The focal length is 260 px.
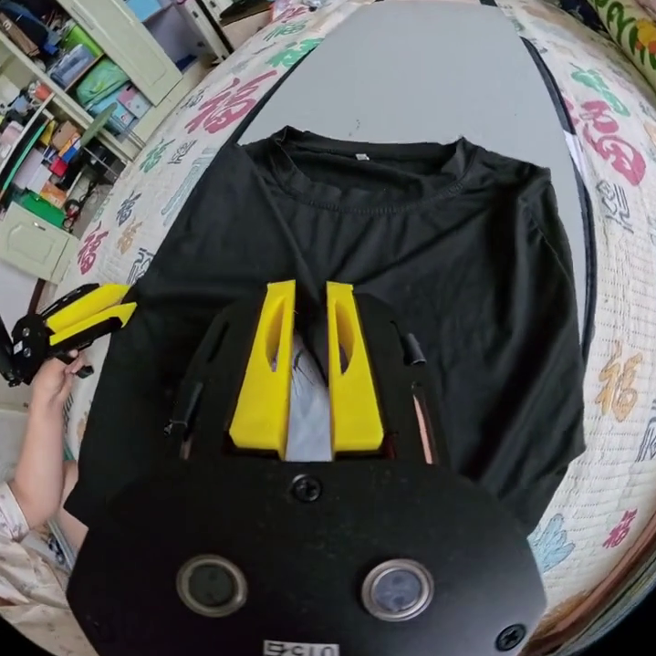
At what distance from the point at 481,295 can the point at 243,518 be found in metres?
0.248

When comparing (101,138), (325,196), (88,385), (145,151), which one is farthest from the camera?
(101,138)

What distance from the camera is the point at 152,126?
5.333 feet

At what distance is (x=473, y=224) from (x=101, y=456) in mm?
645

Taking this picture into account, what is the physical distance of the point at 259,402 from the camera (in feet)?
0.229

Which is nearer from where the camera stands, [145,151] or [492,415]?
[492,415]

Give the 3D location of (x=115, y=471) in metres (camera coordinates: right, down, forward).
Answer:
(-0.339, 0.253, 0.301)

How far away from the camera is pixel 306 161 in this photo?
30.4 cm

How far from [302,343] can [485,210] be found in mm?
237

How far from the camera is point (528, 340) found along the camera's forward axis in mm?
197

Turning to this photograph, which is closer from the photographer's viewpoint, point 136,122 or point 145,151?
point 145,151

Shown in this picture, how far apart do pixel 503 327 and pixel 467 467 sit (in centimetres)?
12.8

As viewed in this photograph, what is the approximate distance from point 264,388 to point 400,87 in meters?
0.505

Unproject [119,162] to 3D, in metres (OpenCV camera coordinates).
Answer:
(-1.916, -1.458, 1.541)

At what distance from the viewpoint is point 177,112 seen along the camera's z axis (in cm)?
56.8

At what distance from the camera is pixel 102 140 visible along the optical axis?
1328 mm

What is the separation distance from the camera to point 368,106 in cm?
31.3

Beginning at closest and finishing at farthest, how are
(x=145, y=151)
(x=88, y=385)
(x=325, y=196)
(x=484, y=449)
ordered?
(x=484, y=449) < (x=325, y=196) < (x=88, y=385) < (x=145, y=151)

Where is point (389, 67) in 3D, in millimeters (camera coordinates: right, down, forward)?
(134, -493, 327)

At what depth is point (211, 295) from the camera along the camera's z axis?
297 millimetres

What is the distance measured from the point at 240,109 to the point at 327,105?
0.854ft

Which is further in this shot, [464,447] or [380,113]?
[380,113]

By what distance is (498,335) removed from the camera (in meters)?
0.209
